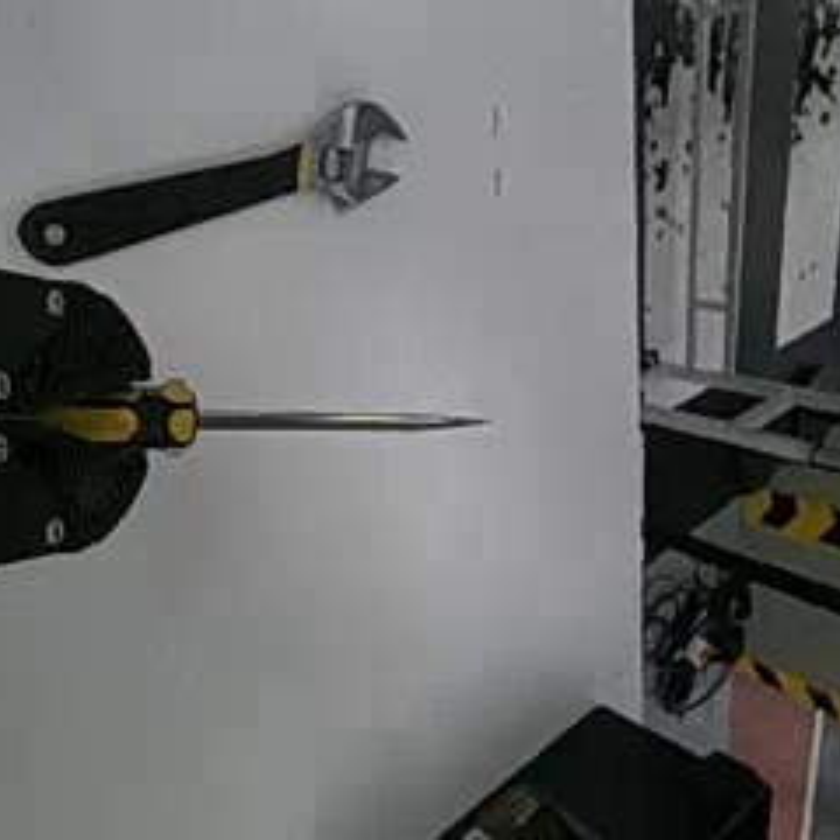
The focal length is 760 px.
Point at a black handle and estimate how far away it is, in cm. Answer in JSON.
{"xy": [78, 229], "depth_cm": 30.5}
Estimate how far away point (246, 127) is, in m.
0.35
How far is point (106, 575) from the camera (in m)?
0.35
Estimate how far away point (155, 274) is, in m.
0.34
